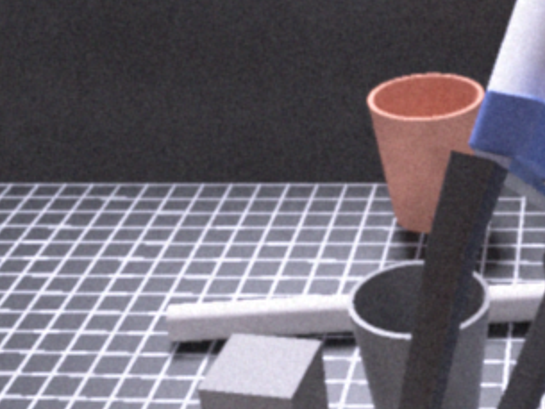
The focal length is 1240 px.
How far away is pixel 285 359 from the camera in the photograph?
2.436 ft

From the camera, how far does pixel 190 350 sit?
86.8 cm

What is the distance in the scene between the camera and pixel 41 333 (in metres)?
0.913

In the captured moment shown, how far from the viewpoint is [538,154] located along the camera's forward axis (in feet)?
1.593

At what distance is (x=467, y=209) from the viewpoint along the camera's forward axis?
0.468 meters

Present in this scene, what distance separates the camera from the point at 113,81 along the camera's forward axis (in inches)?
53.21

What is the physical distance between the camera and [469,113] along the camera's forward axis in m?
0.923

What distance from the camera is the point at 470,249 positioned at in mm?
470

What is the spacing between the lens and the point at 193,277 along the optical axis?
37.66 inches
